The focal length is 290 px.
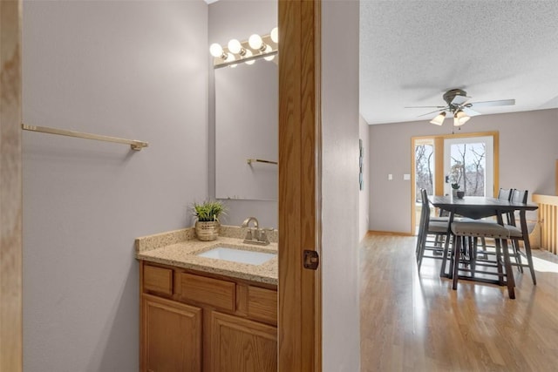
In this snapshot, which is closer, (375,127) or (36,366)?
(36,366)

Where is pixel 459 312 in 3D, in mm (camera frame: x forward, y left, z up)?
(2447, -1540, -1081)

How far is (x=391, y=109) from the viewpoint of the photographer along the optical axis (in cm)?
474

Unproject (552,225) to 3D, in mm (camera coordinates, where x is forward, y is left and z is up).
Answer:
(4344, -4149, -595)

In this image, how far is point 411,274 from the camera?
3414 mm

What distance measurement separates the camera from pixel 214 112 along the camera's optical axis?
1990 mm

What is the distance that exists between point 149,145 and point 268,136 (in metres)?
0.70

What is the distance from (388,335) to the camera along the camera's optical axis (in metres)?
2.12

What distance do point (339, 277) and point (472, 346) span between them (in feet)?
5.10

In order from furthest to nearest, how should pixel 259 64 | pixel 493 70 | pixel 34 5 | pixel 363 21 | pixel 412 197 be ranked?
pixel 412 197, pixel 493 70, pixel 363 21, pixel 259 64, pixel 34 5

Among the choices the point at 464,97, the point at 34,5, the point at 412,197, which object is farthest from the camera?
the point at 412,197

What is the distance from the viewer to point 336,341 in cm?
108

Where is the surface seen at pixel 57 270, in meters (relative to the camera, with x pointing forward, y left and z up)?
(1.21, 0.94, -0.36)

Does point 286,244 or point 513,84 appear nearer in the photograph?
point 286,244

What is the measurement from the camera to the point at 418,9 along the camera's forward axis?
206 centimetres

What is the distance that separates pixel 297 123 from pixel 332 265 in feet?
1.74

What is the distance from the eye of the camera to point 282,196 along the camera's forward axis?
2.89 feet

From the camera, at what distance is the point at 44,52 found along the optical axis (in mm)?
1159

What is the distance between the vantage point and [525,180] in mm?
4867

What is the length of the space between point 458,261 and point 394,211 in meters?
2.89

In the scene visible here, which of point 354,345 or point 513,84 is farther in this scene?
point 513,84

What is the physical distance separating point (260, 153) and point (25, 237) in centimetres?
121

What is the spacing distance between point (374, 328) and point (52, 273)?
6.93ft
